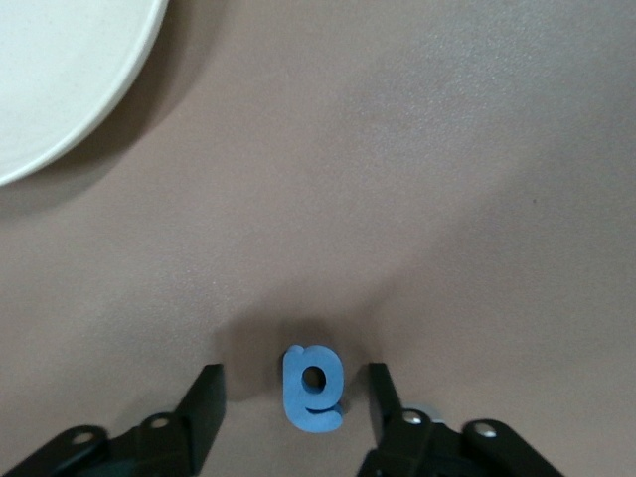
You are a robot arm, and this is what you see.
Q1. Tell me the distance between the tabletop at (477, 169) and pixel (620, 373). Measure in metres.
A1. About 0.097 metres.

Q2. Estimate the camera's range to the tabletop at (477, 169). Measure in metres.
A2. About 0.147 metres.

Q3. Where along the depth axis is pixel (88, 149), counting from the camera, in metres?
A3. Close to 0.157 metres.

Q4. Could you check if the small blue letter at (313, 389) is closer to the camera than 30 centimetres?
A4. yep

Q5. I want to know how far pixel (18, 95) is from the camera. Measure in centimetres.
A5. Roughly 15.4 centimetres from the viewpoint.

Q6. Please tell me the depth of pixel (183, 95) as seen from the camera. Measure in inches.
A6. That's 6.0 inches.

